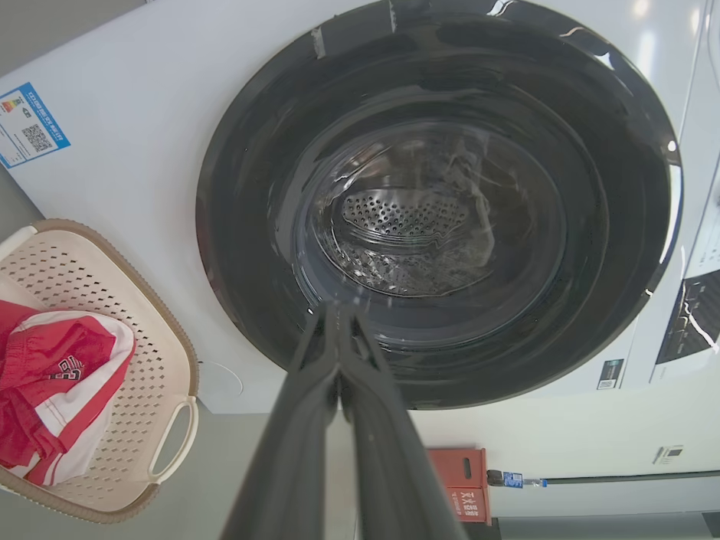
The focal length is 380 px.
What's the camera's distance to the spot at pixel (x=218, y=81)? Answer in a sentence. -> I'd say 32.9 cm.
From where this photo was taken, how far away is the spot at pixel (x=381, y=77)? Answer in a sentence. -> The spot at pixel (x=381, y=77) sits about 30.7 cm away.
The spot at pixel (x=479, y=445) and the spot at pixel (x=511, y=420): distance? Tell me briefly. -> Approximately 17.7 cm.
